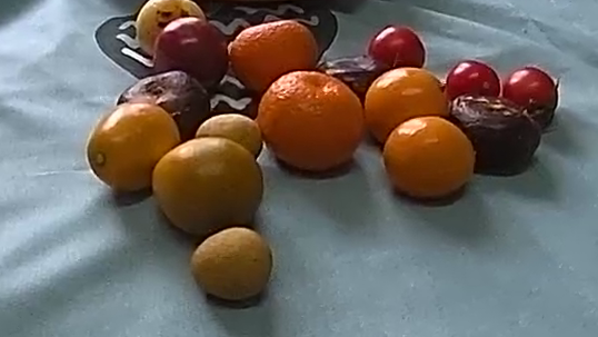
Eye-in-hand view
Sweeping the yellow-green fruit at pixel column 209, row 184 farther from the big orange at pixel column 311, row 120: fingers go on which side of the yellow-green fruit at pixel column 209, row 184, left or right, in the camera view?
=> Right.
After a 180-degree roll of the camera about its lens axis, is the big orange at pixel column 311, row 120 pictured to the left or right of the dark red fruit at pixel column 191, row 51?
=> Left.
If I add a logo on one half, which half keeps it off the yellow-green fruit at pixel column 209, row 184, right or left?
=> Right.
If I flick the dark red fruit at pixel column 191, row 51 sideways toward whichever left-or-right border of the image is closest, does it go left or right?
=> Left.
